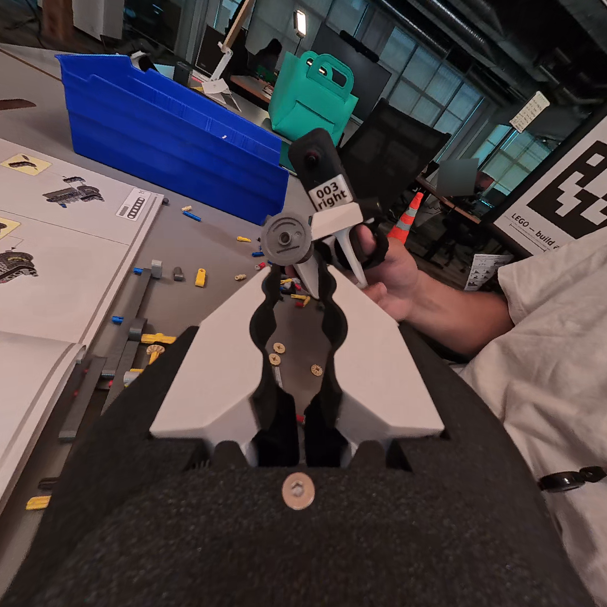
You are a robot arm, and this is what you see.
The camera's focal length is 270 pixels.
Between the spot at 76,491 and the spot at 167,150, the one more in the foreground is the spot at 76,491.
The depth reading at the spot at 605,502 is twenty-three centimetres.
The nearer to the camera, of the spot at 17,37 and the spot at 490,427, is the spot at 490,427.
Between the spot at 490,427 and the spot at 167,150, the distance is forty-four centimetres.
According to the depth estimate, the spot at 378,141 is one hundred twenty-five centimetres from the camera.
